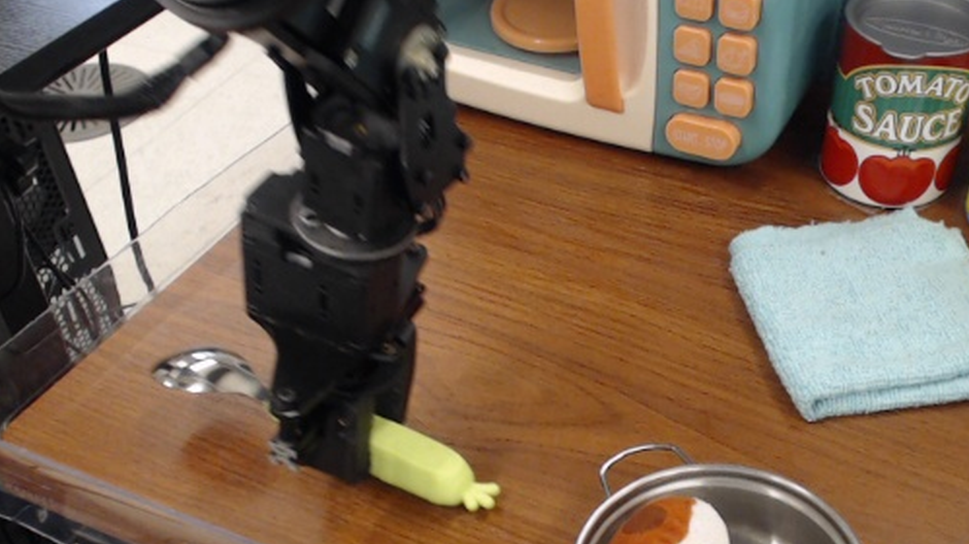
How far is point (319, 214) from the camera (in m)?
0.377
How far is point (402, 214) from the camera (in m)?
0.383
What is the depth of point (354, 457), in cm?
43.1
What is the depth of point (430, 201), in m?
0.378
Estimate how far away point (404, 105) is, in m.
0.334
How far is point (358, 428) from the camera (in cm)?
42.1
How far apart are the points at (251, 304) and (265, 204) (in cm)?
4.1
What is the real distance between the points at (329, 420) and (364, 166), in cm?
10.0
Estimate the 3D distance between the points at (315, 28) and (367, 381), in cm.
18.4
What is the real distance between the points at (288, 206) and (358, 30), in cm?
9.5
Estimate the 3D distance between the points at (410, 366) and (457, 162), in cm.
10.0
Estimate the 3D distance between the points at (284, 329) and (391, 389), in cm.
6.1
